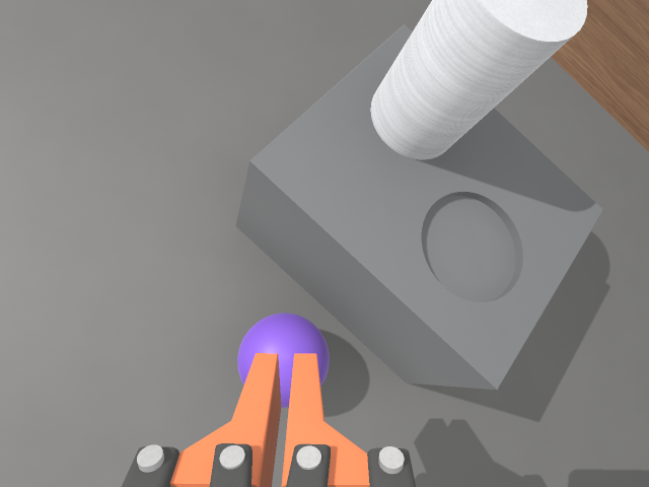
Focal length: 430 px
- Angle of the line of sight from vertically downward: 22 deg
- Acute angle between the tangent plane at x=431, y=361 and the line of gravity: 0 deg
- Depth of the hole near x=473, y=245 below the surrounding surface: 4 millimetres
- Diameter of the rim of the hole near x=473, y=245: 44 millimetres
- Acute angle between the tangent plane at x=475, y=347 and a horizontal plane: 0 deg
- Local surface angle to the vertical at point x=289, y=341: 70 deg
